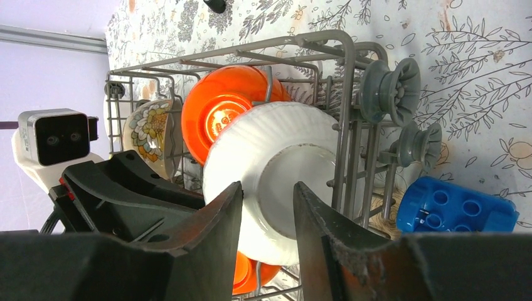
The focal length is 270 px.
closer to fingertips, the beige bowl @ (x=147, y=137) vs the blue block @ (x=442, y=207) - The blue block.
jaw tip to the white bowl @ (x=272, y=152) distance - 2.1 cm.
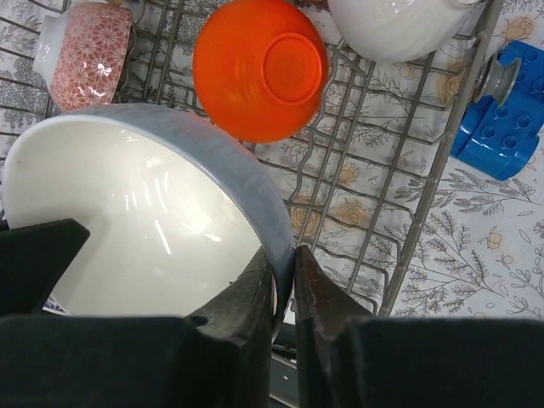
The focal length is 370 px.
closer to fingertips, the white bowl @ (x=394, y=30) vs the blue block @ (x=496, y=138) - The white bowl.
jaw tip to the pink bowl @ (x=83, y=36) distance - 26.4 cm.
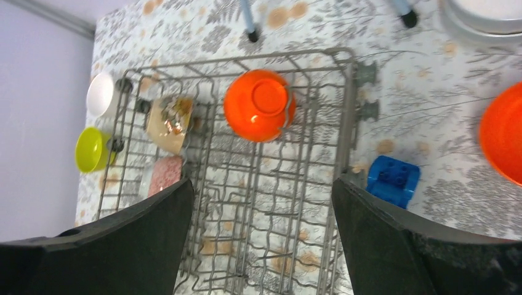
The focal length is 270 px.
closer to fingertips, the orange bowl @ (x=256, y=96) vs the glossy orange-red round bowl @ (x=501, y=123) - The orange bowl.
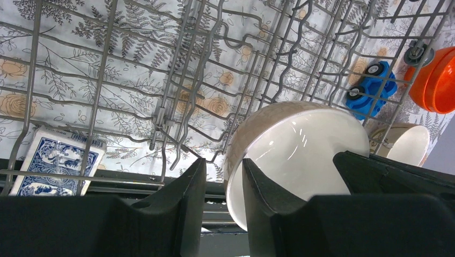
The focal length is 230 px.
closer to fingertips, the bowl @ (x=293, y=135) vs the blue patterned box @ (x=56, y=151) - The bowl.
